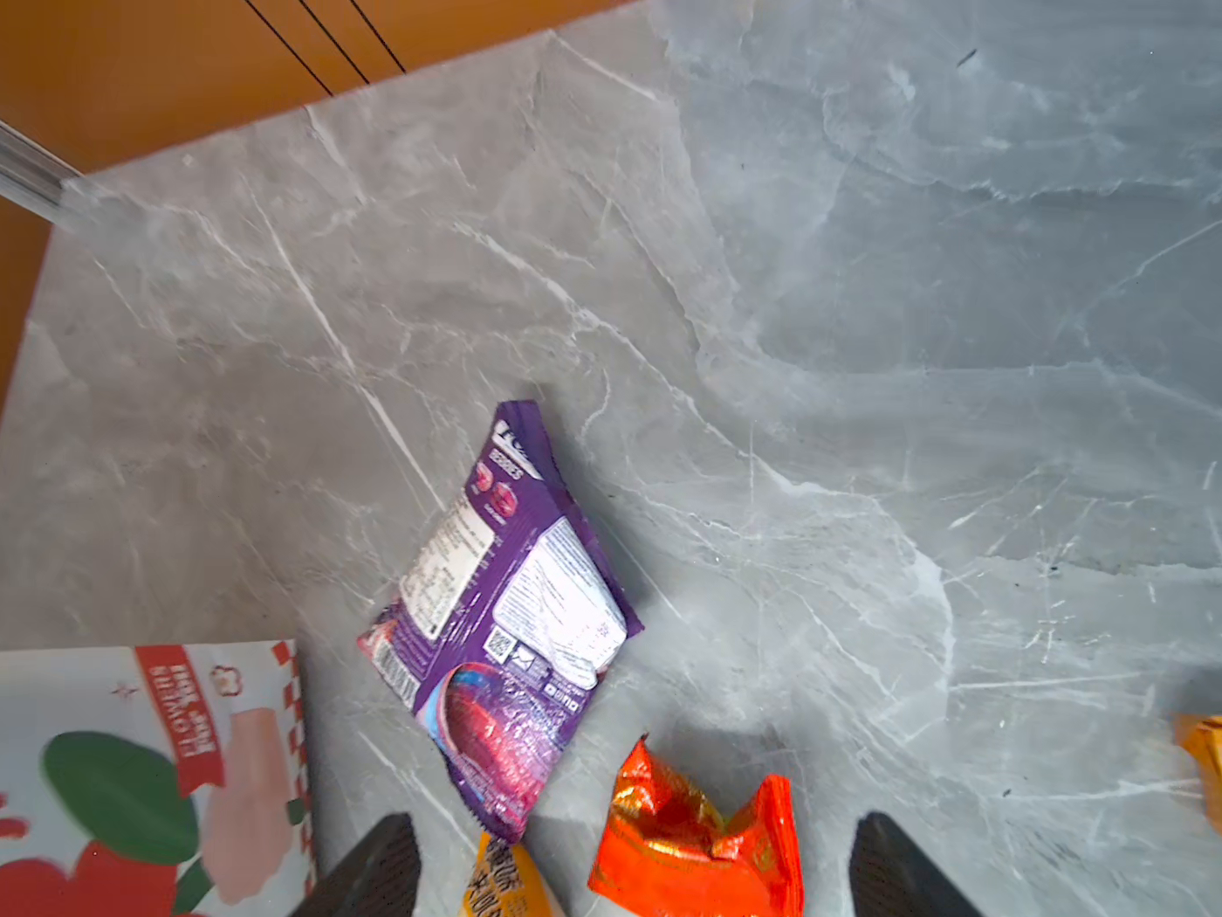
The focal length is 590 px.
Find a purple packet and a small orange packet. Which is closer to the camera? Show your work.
Purple packet: at (497, 638), depth ~ 26.7 cm
Small orange packet: at (706, 875), depth ~ 21.8 cm
Compare the depths: 21.8 < 26.7
Closer to the camera: small orange packet
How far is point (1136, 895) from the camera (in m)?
0.207
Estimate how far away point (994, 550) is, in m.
0.243
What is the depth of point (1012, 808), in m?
0.224
